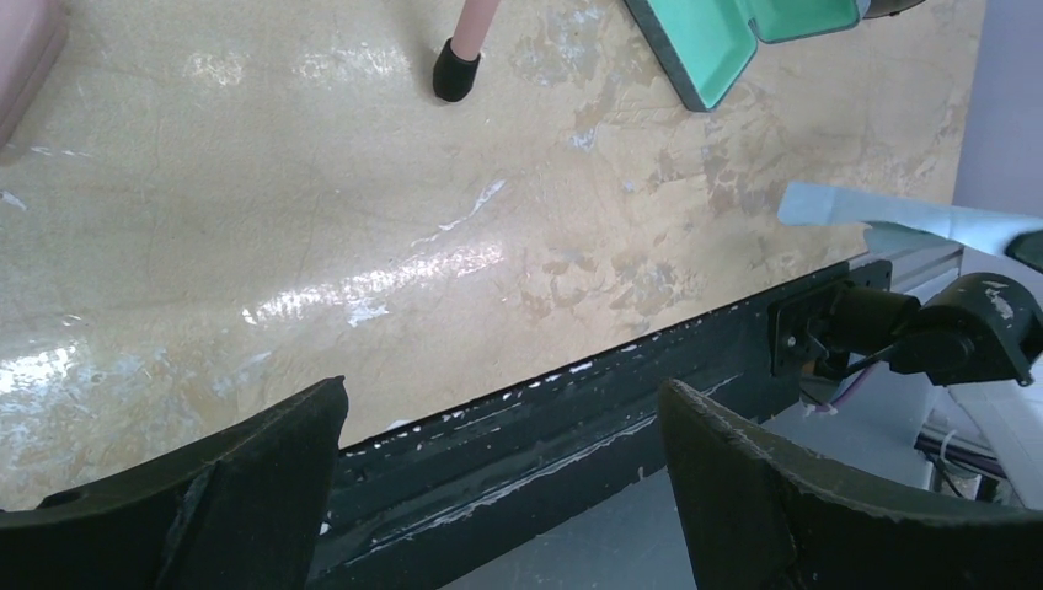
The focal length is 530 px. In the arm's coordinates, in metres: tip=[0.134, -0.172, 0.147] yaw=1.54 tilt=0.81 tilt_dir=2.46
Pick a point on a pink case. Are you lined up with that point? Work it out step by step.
Pink case: pixel (33, 48)
Spot straight below the gripper: (359, 291)
Offset right in the picture ≈ -0.105 m
Offset up in the picture ≈ 0.095 m
Picture right, in the arm's axes = (cos(yaw), sin(yaw)) = (cos(1.54), sin(1.54)) = (0.031, 1.000)
Picture up, in the arm's axes = (-sin(yaw), cos(yaw)) = (-1.000, 0.031)
Move = offset right × picture right + offset up × picture up = -0.105 × (0.031, 1.000) + 0.095 × (-1.000, 0.031) = (-0.098, -0.102) m
Target = tip + move = (0.134, -0.172) + (-0.098, -0.102) = (0.036, -0.274) m
Distance to move = √((-0.098)² + (-0.102)²) = 0.141 m
Lined up (within 0.02 m)? 0.141 ≥ 0.02, so no
